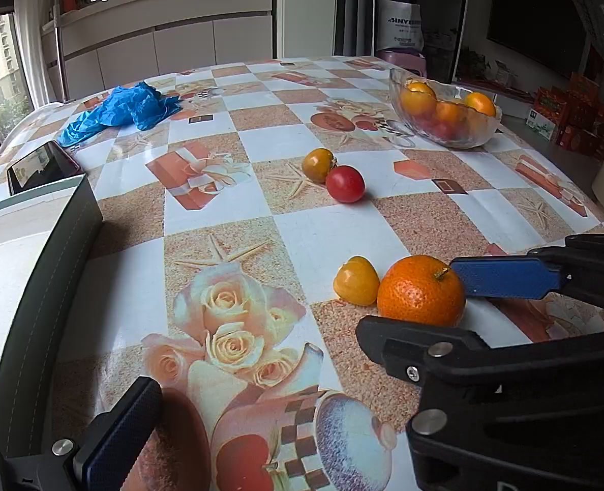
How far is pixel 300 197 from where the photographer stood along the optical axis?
19.8 centimetres

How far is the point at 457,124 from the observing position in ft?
0.821

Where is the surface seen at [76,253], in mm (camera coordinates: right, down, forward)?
(-124, 0, 141)

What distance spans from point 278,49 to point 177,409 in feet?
5.401

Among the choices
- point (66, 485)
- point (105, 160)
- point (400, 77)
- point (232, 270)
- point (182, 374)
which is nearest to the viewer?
point (66, 485)

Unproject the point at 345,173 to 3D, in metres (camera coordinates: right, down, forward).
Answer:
(0.026, -0.043, 0.184)

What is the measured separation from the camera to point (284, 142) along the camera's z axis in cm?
25.6

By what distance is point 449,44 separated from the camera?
1.764 m

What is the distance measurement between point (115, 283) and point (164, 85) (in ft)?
1.431

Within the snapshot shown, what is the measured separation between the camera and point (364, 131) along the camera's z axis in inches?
11.24

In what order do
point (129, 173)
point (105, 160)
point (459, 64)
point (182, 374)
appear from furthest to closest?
1. point (459, 64)
2. point (105, 160)
3. point (129, 173)
4. point (182, 374)

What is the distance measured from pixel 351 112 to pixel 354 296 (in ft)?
0.844

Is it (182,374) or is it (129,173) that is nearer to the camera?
(182,374)

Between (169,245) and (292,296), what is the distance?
0.248ft

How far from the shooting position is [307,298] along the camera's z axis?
141mm

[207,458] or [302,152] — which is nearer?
[207,458]

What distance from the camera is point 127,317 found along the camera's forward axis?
0.419ft

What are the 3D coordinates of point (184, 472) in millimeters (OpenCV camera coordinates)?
(-41, 77, 82)

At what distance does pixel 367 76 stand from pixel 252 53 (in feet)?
3.900

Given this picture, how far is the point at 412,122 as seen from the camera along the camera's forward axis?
279 mm

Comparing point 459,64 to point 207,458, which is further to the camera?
point 459,64

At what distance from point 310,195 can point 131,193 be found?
0.423 ft

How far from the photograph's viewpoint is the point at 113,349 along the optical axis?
0.115m
